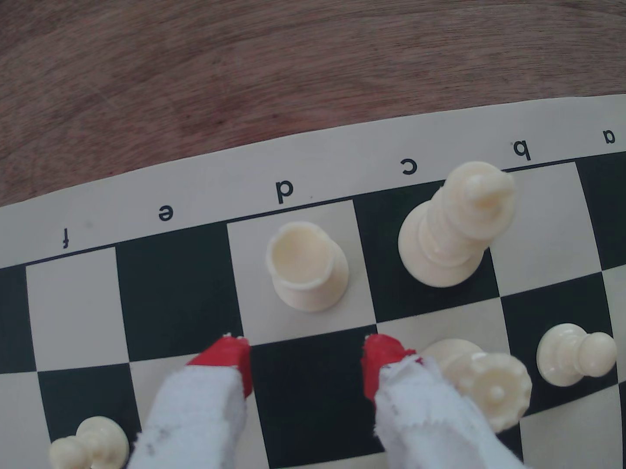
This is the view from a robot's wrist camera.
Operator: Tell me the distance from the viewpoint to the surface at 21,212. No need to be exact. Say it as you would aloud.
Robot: seventeen centimetres
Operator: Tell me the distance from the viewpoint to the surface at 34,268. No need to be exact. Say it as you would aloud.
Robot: sixteen centimetres
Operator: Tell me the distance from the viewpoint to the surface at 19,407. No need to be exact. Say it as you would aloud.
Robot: fifteen centimetres
